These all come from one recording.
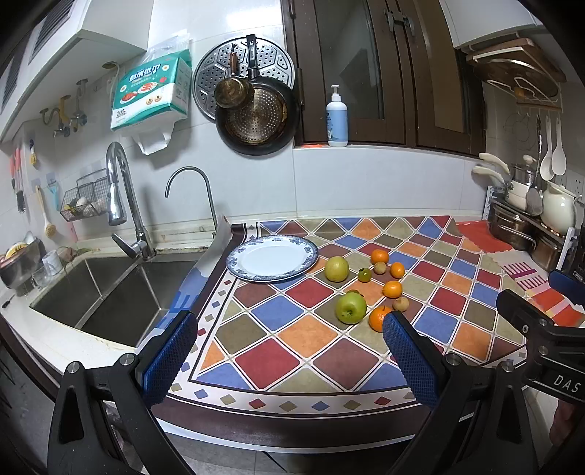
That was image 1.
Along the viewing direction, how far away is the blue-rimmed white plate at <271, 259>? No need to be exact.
approx. 54cm

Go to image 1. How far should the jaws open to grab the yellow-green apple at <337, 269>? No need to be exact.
approx. 5cm

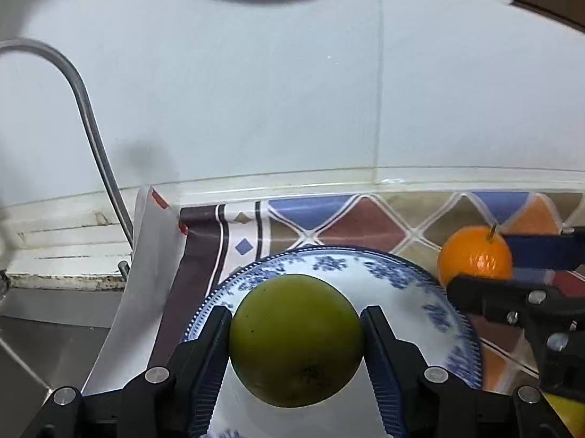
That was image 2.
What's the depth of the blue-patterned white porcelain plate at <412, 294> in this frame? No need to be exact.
approx. 25cm

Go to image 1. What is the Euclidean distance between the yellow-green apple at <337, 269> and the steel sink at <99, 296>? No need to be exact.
approx. 64cm

